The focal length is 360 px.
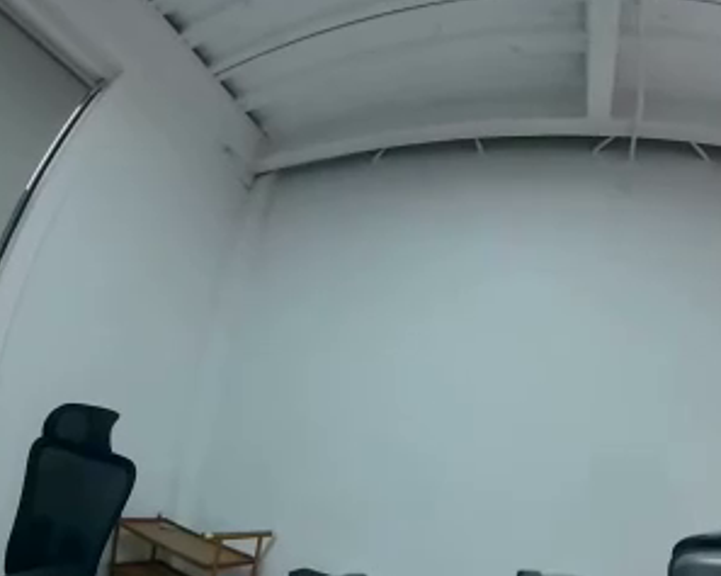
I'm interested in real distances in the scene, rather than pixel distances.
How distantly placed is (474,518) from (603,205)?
141.0cm

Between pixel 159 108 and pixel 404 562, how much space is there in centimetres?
234.9

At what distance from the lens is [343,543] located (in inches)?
46.64

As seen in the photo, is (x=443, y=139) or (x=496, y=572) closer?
(x=496, y=572)

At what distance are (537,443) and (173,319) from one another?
176.5cm

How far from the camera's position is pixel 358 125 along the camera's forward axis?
2.064 metres

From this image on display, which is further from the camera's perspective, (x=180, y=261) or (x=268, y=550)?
(x=180, y=261)

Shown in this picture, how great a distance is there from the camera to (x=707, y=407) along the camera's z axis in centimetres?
86.0

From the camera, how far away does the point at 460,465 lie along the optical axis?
45.39 inches

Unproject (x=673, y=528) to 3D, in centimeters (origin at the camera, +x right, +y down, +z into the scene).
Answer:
(99.6, 71.7, 72.2)

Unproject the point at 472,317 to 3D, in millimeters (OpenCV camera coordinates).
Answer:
(439, 104, 1420)

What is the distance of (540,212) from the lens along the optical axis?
1528 mm

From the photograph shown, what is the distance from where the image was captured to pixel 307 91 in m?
2.024

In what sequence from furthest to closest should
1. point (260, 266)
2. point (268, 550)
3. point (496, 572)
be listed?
point (260, 266) → point (268, 550) → point (496, 572)

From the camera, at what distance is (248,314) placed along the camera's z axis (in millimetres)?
1948

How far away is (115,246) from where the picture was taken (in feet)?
5.312

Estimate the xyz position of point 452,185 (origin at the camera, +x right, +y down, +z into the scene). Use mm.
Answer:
(431, -510, 1802)

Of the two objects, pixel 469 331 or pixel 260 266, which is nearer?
pixel 469 331

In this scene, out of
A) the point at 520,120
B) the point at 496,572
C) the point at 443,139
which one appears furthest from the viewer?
the point at 443,139

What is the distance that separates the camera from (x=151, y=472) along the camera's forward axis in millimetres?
1555

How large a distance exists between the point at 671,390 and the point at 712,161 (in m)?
1.198

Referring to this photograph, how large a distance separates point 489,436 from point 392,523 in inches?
19.44

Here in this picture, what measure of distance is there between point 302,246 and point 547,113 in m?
1.354
